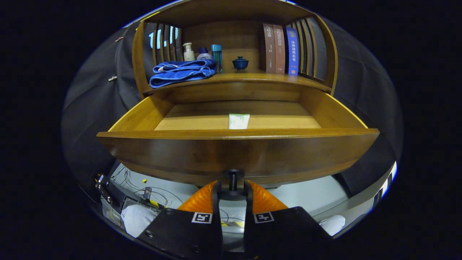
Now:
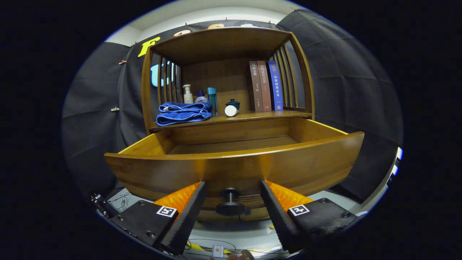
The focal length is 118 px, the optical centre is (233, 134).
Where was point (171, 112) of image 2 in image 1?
[167, 72]
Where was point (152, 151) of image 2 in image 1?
[148, 116]
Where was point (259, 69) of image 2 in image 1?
[275, 32]
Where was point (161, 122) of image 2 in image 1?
[156, 84]
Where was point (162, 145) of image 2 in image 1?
[159, 107]
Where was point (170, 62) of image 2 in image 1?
[169, 26]
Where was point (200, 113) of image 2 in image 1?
[201, 71]
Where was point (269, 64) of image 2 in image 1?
[287, 30]
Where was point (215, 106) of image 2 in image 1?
[219, 63]
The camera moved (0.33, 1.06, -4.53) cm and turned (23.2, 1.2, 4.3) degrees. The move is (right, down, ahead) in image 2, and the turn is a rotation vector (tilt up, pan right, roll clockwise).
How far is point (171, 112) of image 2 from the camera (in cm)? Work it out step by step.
Same point in image 1: (167, 72)
Lens distortion: too large to triangulate
Estimated depth ≈ 33.3 cm
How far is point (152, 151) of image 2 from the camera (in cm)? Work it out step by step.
Same point in image 1: (148, 116)
Lens distortion: too large to triangulate
Estimated depth ≈ 30.2 cm
